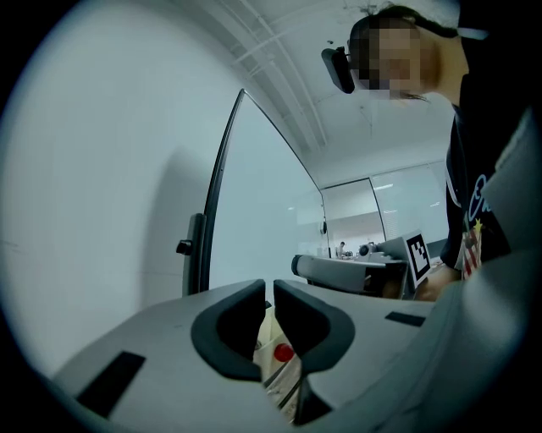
Find the real distance, not the image one, between the surface at (315, 223) and the small knob near (185, 248). (in metres) Format: JSON Answer: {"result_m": 0.766}
Checking: how far is the small knob near (185, 248) from my camera right now, in metres? Format: JSON Answer: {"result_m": 0.169}
Depth reading at the surface at (314, 167), in metres? Format: JSON Answer: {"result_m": 2.548}
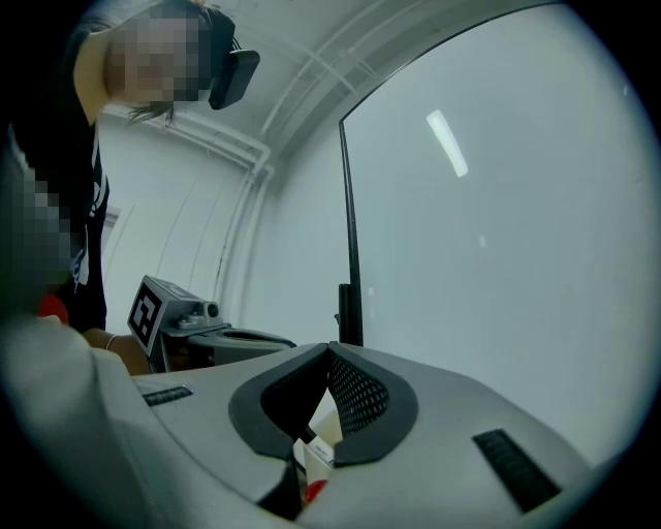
Find the real distance, not the image one, between the surface at (438, 327) and the surface at (201, 229). (in metres) Format: JSON Answer: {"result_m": 1.699}
Checking: how far is the surface at (457, 292) from my camera right now, in metres? Format: JSON Answer: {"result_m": 0.140}
Depth reading at the surface at (365, 277), in metres? Format: JSON Answer: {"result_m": 0.240}
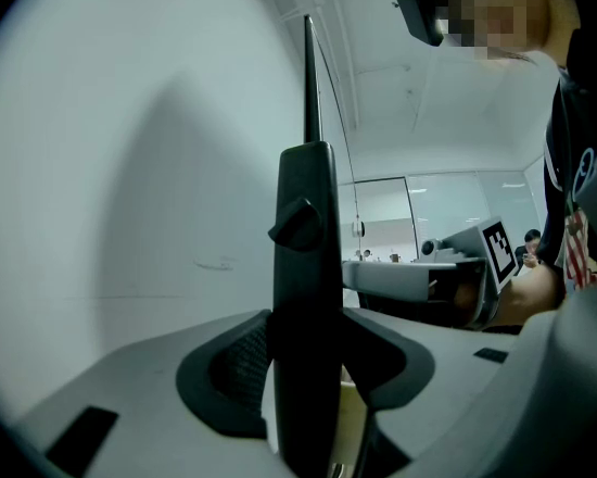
Find the real distance, not the image one, between the surface at (302, 164) and the black stand post near (307, 237). (in metres) Format: JSON Answer: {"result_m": 0.049}
Checking: how far is the surface at (441, 198) from my camera right now, in metres? Format: JSON Answer: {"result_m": 1.882}
Depth reading at the black stand post near (307, 237), in metres? Format: JSON Answer: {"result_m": 0.097}
